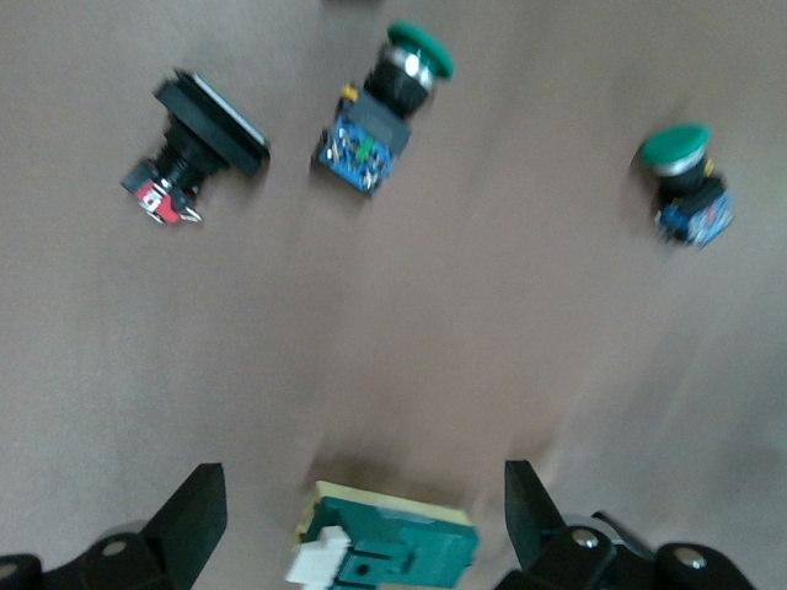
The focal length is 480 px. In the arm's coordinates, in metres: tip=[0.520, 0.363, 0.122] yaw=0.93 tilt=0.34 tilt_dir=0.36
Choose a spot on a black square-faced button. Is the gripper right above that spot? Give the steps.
Black square-faced button: at (198, 148)
Where the gripper would land: (314, 341)
Offset right in the image ≈ -0.048 m
Offset up in the image ≈ 0.108 m
Image right, in the arm's axes = (cos(yaw), sin(yaw)) = (cos(0.93), sin(0.93)) = (0.598, 0.802)
Image up, in the arm's axes = (-sin(yaw), cos(yaw)) = (-0.802, 0.598)
Move = offset right * image right + offset up * image up = -0.048 * (0.598, 0.802) + 0.108 * (-0.802, 0.598) = (-0.115, 0.026) m
New position = tip + move = (0.520, 0.363) + (-0.115, 0.026) = (0.405, 0.389) m
Length of the move = sqrt((-0.115)^2 + 0.026^2) = 0.118 m
Lined up (within 0.02 m)? 0.118 >= 0.02, so no
